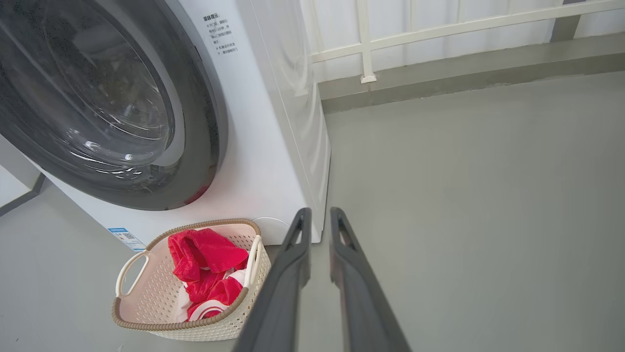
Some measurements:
1. Checking: how far is the point at x=271, y=123 from my camera right now? Use cm. Number only.
38.5
2. Checking: how far is the white railing at x=439, y=29 from my camera right now? Use cm. Number only.
100.2
3. Checking: how far is the point at x=412, y=245 from my camera right now? Use cm. Number only.
51.9
4. Checking: how far is the basket at x=147, y=324 from my camera right now? Use cm. Number only.
39.7
5. Checking: how far is the point at x=298, y=154 from my camera right now? Use cm. Number only.
46.9
6. Checking: how far is the point at x=377, y=25 from my camera right now? Use cm. Number only.
104.9
7. the camera and the point at x=360, y=33 more than 50 cm apart? Reply YES or NO.
YES
